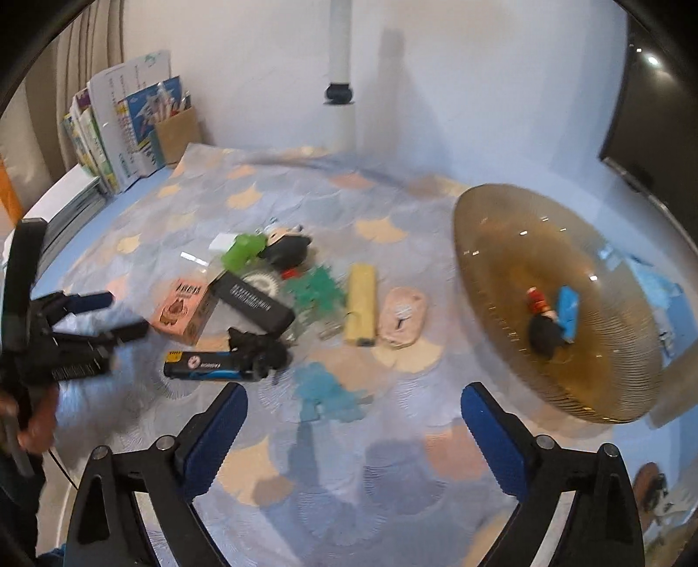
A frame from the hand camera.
The spot at (148, 400) has a depth from the camera of 164 mm.
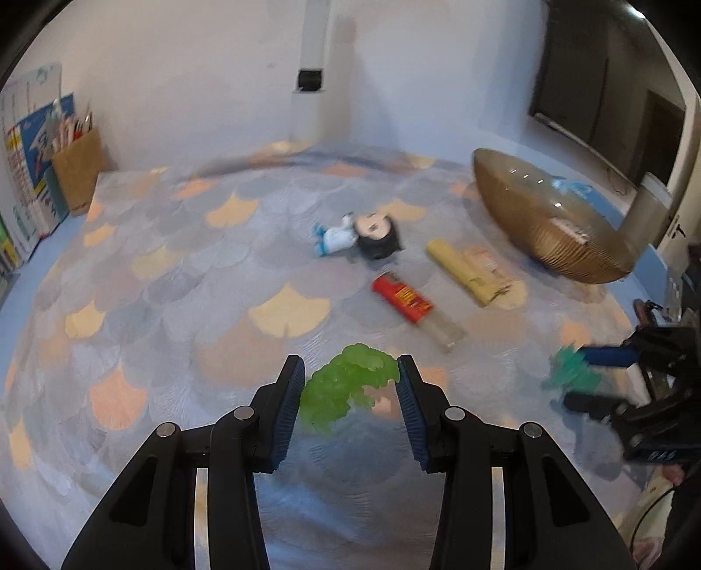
The spot at (217, 382) has a depth from the camera of 139 mm.
